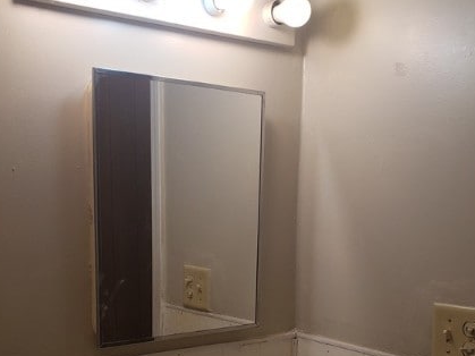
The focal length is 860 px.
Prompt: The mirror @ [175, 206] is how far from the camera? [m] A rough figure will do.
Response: The mirror @ [175, 206] sits about 1.62m away.

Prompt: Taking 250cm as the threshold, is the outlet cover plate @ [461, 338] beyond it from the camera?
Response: No

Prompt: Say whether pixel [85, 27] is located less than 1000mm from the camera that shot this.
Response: No

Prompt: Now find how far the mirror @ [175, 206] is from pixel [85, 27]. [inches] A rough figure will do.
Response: Close to 14in.

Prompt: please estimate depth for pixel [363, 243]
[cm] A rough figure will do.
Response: It's about 167cm away.

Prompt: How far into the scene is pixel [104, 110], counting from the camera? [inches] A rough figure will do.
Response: The depth is 59in.

